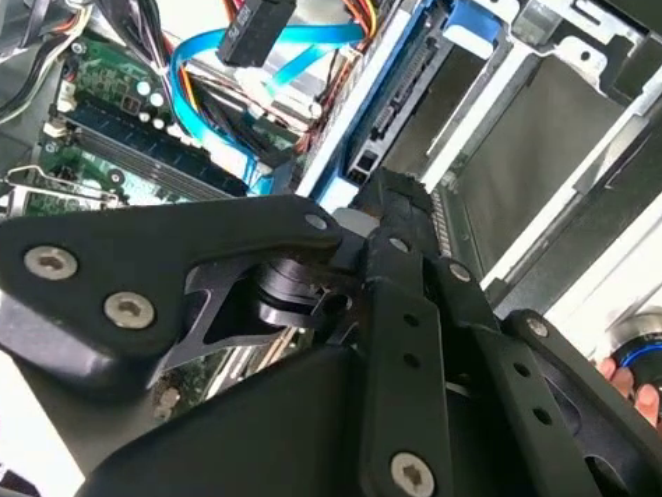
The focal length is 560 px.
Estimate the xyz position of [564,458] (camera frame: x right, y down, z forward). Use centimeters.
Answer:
(3.3, 3.0, 7.7)

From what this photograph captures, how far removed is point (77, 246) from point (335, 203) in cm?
14.1

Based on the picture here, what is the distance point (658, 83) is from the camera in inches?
6.57

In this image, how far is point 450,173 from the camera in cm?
36.6

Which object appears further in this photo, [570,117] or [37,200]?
[37,200]

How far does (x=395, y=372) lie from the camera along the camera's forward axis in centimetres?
7.9

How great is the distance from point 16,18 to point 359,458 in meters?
0.276

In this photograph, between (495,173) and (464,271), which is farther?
(495,173)

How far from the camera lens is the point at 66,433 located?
64 mm

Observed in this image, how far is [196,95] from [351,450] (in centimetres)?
25.4

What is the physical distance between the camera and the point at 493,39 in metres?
0.173

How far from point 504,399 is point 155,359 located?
0.170ft

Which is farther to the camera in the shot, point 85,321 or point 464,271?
point 464,271

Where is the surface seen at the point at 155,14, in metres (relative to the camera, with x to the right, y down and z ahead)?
(-0.083, -0.111, 0.262)

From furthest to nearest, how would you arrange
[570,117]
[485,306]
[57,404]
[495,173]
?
1. [495,173]
2. [570,117]
3. [485,306]
4. [57,404]

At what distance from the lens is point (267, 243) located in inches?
3.94

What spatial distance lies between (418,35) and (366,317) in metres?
0.132

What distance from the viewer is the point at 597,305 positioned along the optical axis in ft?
1.391

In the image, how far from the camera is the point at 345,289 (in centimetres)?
11.1

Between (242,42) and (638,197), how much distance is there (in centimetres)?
13.8

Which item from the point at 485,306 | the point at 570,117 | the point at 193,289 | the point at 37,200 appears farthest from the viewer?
the point at 37,200

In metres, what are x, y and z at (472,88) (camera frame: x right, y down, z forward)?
(0.049, -0.055, 0.188)

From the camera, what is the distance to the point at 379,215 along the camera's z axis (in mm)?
137
